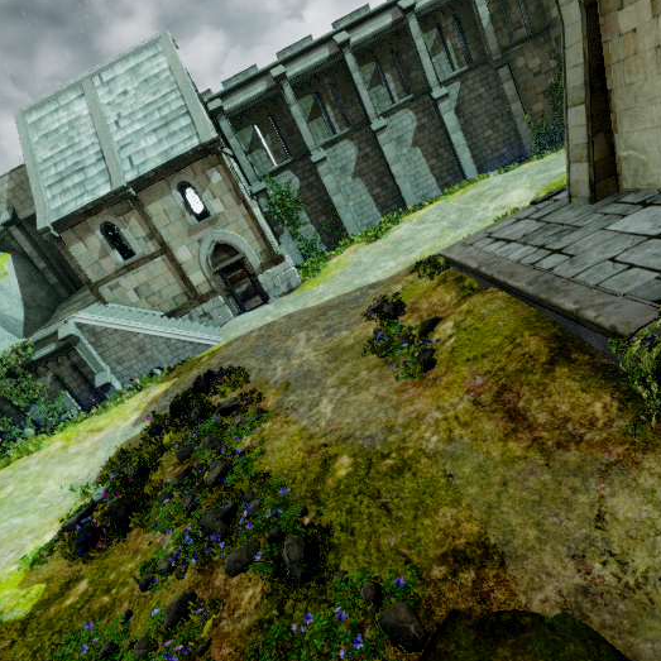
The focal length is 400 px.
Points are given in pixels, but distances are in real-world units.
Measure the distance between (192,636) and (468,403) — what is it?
489cm

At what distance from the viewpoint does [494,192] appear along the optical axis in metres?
17.0

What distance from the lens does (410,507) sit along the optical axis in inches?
214

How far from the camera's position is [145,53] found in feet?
63.4

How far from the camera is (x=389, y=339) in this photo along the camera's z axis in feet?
32.7

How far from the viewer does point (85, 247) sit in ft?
61.2

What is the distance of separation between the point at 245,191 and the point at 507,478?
1881 centimetres

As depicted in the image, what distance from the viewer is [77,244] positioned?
18.6 metres

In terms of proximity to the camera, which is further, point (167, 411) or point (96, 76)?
point (96, 76)

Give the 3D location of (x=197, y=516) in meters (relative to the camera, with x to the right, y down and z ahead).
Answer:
(-2.33, 3.27, 7.36)

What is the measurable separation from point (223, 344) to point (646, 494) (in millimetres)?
15555

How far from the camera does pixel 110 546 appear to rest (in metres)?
7.92

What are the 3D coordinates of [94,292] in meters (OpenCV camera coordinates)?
(-11.06, -1.83, 19.27)

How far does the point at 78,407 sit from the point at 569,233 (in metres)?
20.0

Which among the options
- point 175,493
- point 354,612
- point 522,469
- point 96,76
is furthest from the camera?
point 96,76

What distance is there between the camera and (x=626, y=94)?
726cm

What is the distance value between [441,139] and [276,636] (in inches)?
936

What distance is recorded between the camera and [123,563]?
7409mm

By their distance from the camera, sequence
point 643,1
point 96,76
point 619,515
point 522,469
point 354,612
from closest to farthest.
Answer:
1. point 619,515
2. point 354,612
3. point 522,469
4. point 643,1
5. point 96,76

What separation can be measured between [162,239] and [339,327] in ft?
35.0

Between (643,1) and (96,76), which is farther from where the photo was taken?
(96,76)

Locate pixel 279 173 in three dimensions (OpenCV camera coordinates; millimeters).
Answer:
(-2803, -8866, 22534)

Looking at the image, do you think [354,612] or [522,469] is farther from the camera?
[522,469]
